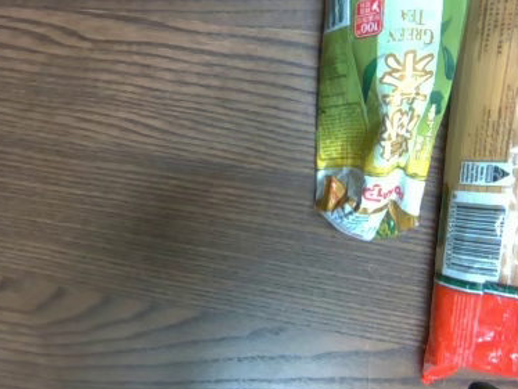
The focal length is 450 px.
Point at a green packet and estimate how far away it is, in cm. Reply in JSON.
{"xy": [394, 38], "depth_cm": 18.6}
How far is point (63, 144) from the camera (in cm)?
27.0
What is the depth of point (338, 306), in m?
0.27
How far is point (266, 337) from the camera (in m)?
0.28
